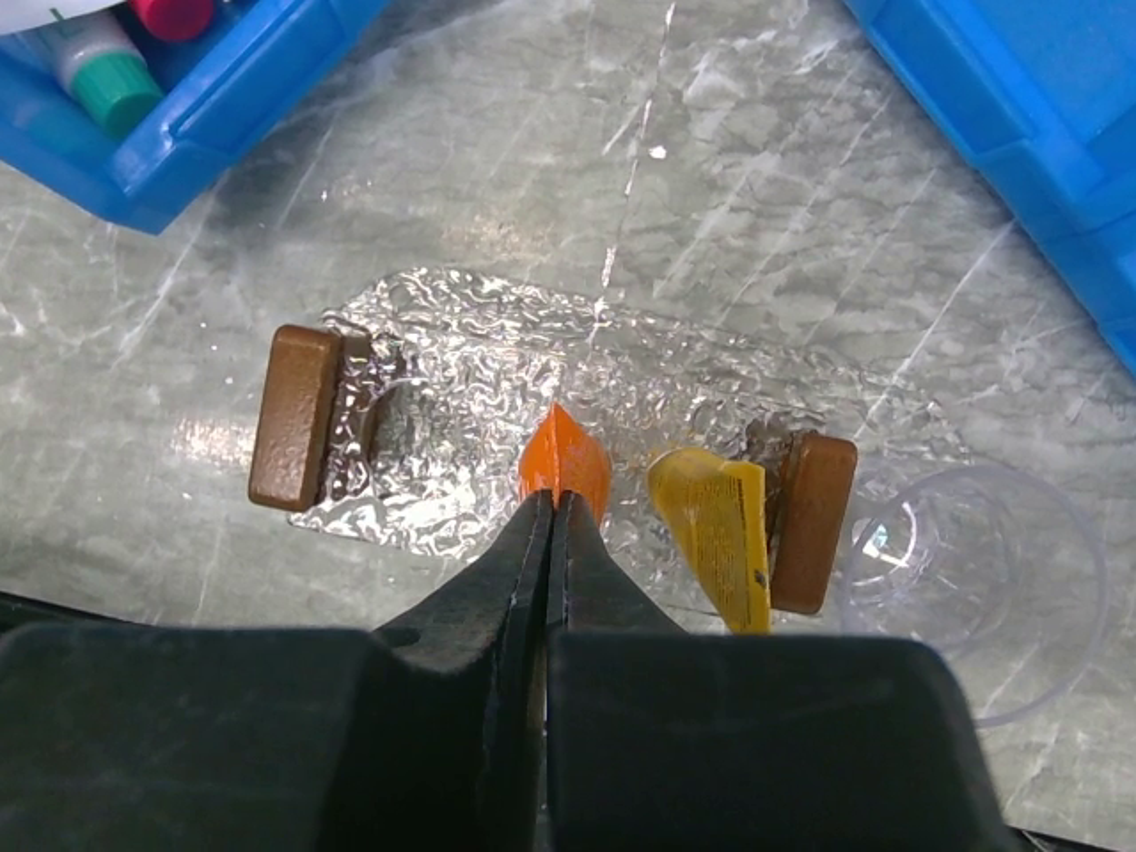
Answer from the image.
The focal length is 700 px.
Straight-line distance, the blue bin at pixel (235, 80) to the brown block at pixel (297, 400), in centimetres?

Best guess: 11.8 centimetres.

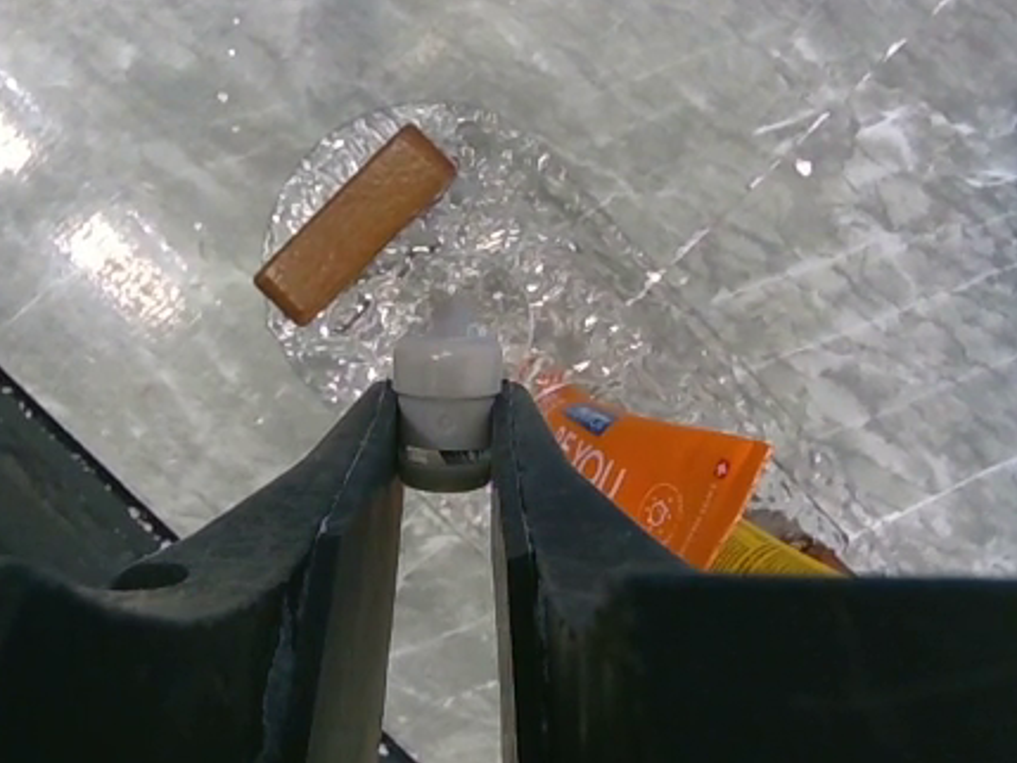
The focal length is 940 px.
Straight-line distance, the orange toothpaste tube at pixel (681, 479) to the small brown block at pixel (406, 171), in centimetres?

Best guess: 10.6 centimetres.

